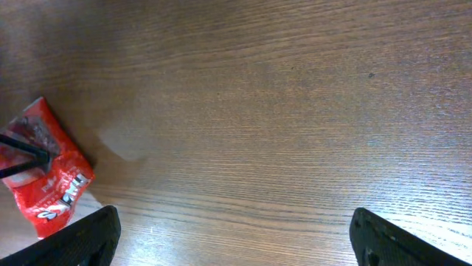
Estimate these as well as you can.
lateral gap from the fingertips to the packet seen at column 51, row 184 (mm; count right as positive): -221
remaining stroke from the gripper tips to the packet seen at column 51, row 184 (mm): 160
